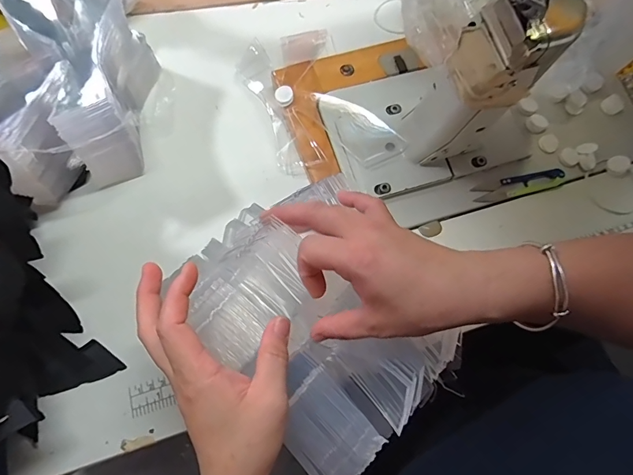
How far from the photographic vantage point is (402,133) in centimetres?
42.5

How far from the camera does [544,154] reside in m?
0.45

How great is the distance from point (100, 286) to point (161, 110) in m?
0.21

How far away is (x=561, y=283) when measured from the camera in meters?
0.25

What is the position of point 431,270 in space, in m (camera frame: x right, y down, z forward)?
(0.070, 0.020, 0.242)

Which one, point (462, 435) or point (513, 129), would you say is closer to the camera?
point (462, 435)

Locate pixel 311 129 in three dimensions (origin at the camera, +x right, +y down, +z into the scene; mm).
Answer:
(-5, -119, 436)

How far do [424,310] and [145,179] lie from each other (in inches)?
13.05

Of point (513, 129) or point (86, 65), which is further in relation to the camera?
point (513, 129)

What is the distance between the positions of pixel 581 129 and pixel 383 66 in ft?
0.78

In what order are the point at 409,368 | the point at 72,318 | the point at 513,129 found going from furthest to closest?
the point at 513,129 → the point at 72,318 → the point at 409,368

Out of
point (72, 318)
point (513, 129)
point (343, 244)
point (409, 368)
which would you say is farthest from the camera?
point (513, 129)

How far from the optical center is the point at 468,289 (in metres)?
0.24

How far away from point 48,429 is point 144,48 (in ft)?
1.30

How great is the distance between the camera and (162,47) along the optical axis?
50.1cm

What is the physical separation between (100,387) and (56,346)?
5.8 centimetres

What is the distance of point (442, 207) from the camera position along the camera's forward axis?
423 mm

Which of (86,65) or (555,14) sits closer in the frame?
(555,14)

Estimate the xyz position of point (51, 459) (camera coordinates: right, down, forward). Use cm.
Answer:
(-21.6, 18.0, 32.4)

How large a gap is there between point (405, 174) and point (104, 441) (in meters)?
0.37

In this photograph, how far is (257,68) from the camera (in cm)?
46.7

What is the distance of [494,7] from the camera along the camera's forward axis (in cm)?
28.2

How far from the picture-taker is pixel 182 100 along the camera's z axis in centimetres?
47.0
